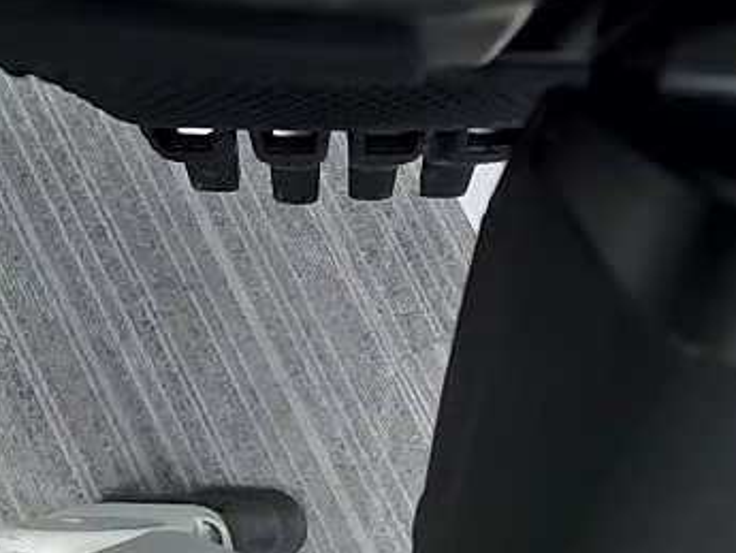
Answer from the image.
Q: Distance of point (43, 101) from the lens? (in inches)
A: 23.6
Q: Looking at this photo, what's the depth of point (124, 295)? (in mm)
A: 592
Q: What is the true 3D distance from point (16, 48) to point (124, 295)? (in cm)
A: 57.0
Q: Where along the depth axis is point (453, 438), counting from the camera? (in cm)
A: 6.1
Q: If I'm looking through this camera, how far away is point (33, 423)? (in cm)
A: 54.4
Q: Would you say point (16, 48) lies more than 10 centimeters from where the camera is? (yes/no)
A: no
